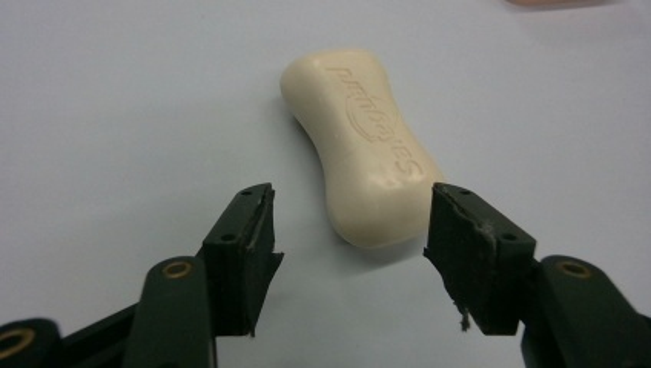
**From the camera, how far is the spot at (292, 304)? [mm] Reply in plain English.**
The range from the camera to the spot at (292, 304) is 129 millimeters.

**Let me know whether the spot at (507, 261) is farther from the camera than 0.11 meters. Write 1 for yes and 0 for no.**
0

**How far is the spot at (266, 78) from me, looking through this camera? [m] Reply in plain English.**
The depth of the spot at (266, 78) is 0.170 meters.

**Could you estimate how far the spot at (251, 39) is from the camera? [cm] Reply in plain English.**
Relative to the camera, the spot at (251, 39) sits at a depth of 17.8 centimeters.

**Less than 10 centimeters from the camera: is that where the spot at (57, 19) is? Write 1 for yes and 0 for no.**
0

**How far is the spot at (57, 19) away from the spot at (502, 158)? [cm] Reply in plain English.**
The spot at (57, 19) and the spot at (502, 158) are 23.5 centimeters apart.

